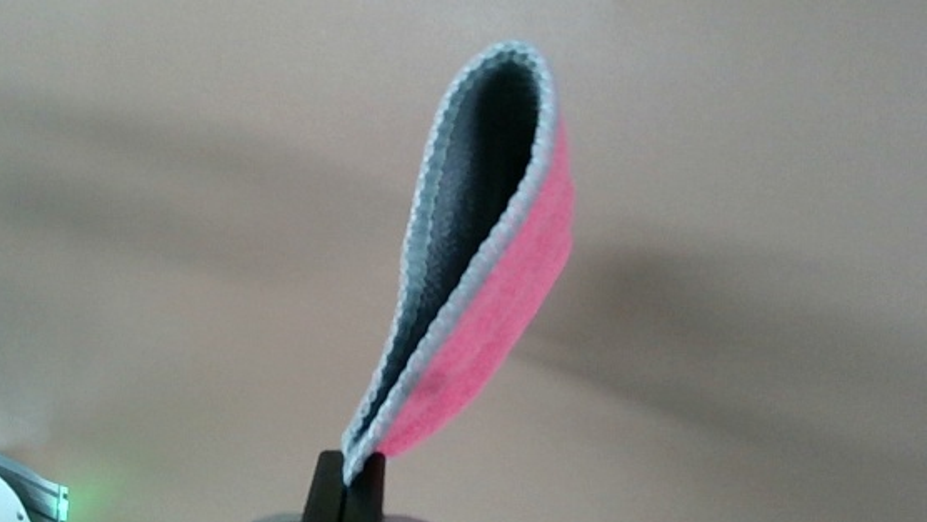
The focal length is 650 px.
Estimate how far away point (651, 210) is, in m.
0.48
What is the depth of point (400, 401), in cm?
15.3
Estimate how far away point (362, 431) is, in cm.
15.3
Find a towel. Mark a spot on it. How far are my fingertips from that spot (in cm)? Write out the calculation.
Where the fingertips would meet: pixel (355, 491), depth ≈ 16.4 cm
Towel: pixel (487, 271), depth ≈ 16.3 cm
Forward = object depth − fingertip depth = 16.3 − 16.4 = -0.1 cm
Right of the fingertips ≈ 3.3 cm
Down from the fingertips ≈ -5.6 cm
Distance = √(forward² + right² + down²) = √((-0.1)² + 3.3² + (-5.6)²) = 6.5 cm
